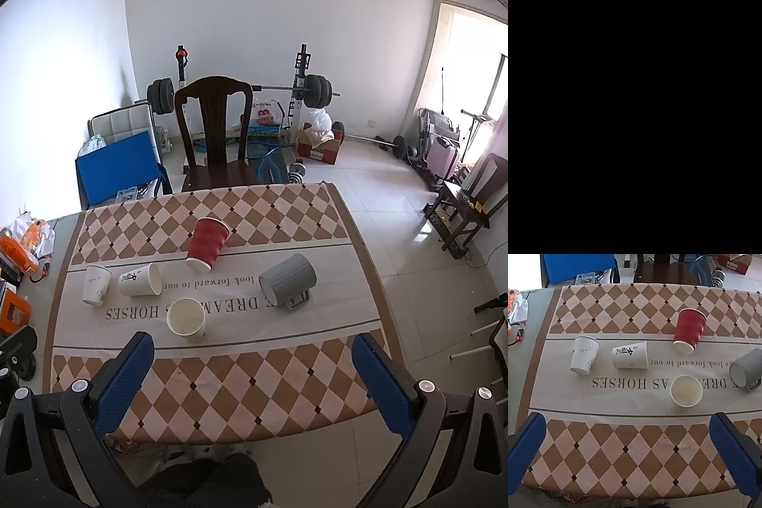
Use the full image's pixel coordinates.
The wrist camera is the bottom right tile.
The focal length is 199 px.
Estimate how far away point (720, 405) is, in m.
0.482
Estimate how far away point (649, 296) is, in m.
0.685
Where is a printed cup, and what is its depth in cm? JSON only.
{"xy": [631, 355], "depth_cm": 50.0}
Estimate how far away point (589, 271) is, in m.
1.185
